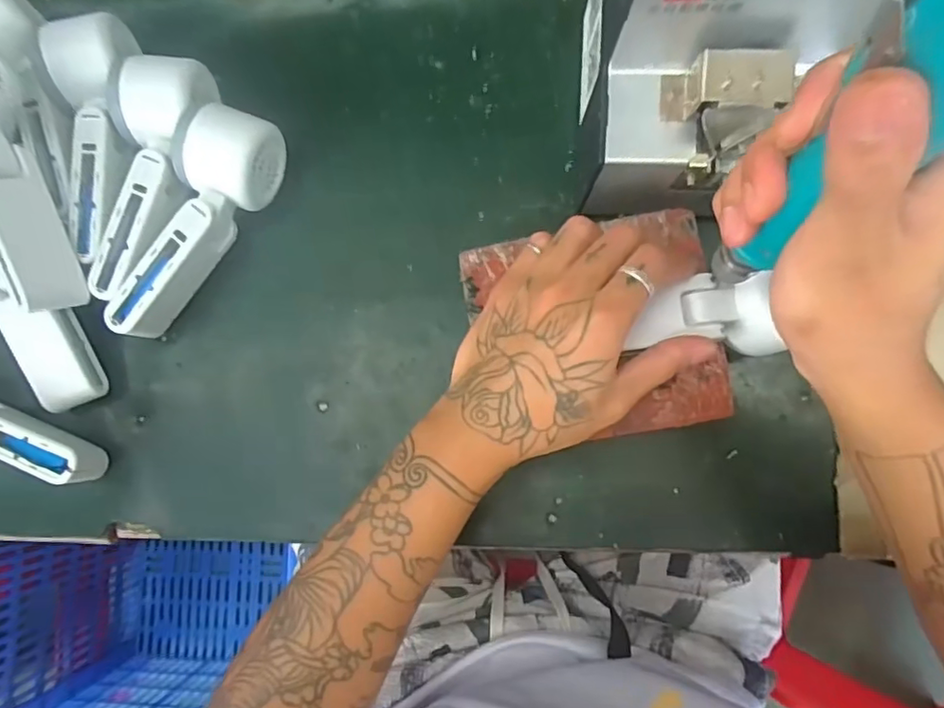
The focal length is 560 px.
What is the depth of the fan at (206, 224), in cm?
37.0
